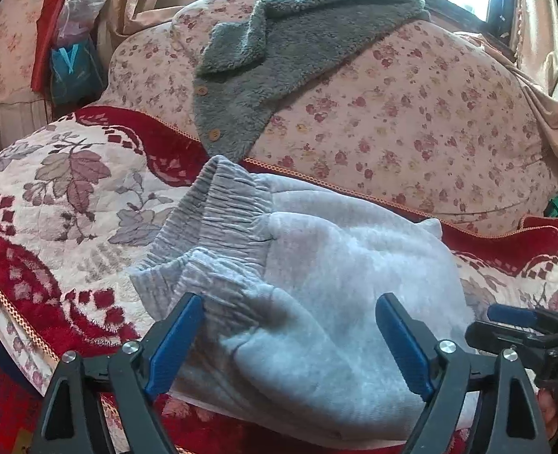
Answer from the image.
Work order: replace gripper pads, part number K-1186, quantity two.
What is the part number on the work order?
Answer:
The part number is K-1186.
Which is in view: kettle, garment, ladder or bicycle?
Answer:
Garment.
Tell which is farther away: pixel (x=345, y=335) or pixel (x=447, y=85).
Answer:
Pixel (x=447, y=85).
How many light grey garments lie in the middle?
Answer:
There is one light grey garment in the middle.
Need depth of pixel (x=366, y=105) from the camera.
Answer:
0.473 m.
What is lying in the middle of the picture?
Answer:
It is a crumpled light grey piece of clothing with ribbed edges.
